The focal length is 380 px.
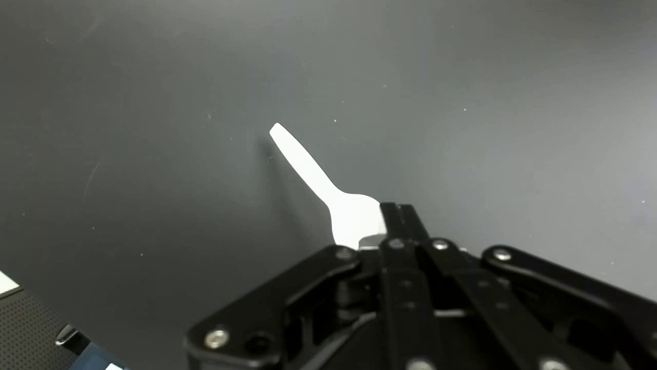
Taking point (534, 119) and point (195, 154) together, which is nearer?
point (195, 154)

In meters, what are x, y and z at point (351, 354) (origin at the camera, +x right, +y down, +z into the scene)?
(0.005, 0.037, 0.084)

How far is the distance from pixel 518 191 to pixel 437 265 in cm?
24.8

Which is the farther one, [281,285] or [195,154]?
[195,154]

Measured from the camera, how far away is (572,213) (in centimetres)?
33.0

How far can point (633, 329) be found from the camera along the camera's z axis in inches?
3.55

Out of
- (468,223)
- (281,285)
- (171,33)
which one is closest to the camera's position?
(281,285)

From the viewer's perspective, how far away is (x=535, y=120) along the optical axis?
0.326 metres

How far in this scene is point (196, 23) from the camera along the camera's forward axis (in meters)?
0.299

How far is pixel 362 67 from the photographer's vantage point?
0.311 metres

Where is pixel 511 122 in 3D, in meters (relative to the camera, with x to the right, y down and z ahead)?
(0.156, -0.055, 0.324)

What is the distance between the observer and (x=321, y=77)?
1.012 ft

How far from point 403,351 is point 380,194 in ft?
0.805

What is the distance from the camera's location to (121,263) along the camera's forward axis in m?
0.299

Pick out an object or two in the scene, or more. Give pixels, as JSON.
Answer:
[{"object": "white spoon", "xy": [333, 198]}]

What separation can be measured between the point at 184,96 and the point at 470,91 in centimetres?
23.6

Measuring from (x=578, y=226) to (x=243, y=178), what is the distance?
29.3cm

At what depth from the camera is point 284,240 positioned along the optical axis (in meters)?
0.309
